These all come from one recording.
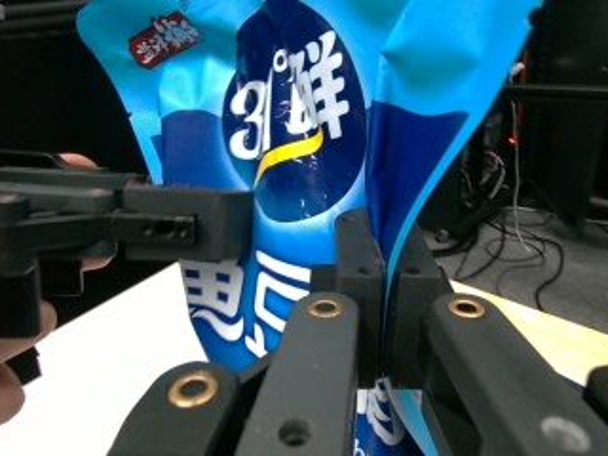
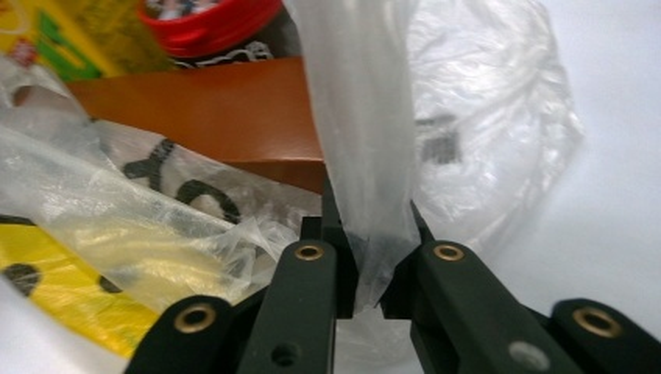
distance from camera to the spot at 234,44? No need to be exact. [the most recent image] 0.13 metres
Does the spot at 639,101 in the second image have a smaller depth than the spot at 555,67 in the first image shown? yes
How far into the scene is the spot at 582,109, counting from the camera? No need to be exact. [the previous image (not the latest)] 1.33 metres
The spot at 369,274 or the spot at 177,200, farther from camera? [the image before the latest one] the spot at 177,200
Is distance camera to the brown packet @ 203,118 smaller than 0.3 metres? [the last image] yes
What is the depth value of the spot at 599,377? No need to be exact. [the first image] 0.05 metres
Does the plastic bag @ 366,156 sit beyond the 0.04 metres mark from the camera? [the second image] yes
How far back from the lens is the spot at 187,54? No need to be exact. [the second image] 0.13 metres
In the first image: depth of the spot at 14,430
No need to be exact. 0.44 metres
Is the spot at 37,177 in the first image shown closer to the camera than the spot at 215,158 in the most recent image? no
